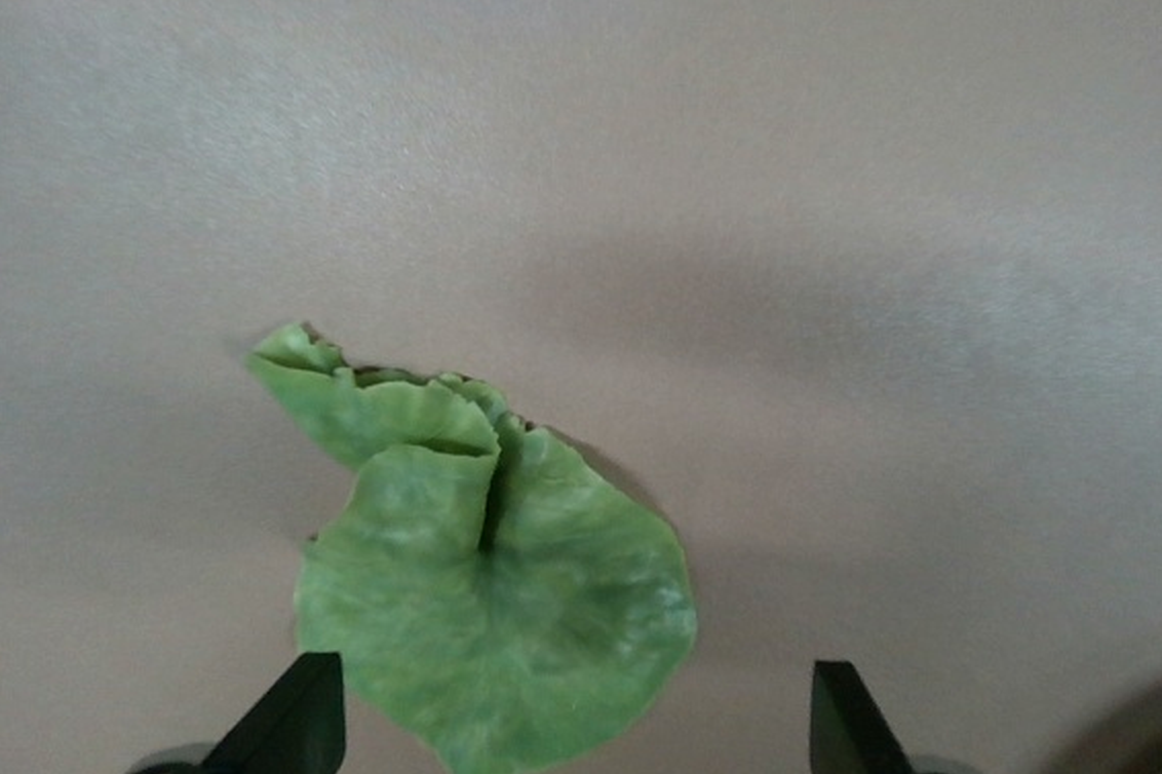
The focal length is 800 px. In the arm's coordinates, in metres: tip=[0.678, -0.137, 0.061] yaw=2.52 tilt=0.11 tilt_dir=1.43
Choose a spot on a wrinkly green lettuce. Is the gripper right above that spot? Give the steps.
Wrinkly green lettuce: pixel (501, 602)
Where the gripper would land: (581, 581)
Error right in the image ≈ -0.023 m
Error up in the image ≈ -0.006 m
Image right, in the arm's axes = (cos(yaw), sin(yaw)) = (cos(2.52), sin(2.52)) = (-0.813, 0.582)
Image up, in the arm's axes = (-sin(yaw), cos(yaw)) = (-0.582, -0.813)
Move = error right · image right + error up · image up = -0.023 · (-0.813, 0.582) + (-0.006) · (-0.582, -0.813) = (0.022, -0.009) m
New position = tip + move = (0.678, -0.137) + (0.022, -0.009) = (0.700, -0.146) m
Length of the move = √(0.022² + (-0.009)²) = 0.024 m
Lined up (within 0.02 m)? 0.024 ≥ 0.02, so no
